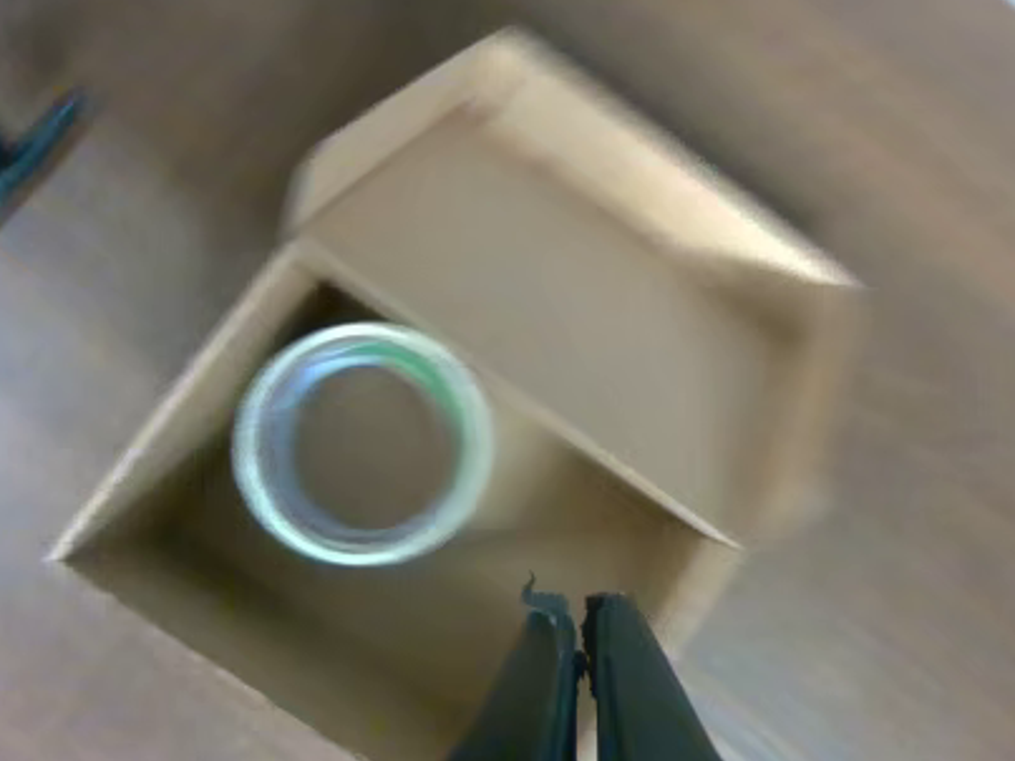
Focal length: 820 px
Query: Hey, how wide's the box at (510, 223), in m? Reply in plain English.
Result: The breadth of the box at (510, 223) is about 0.197m.
Query: What is the distance between the camera and the box at (510, 223), in m? Reply in plain English.
Result: The distance from the camera to the box at (510, 223) is 0.346m.
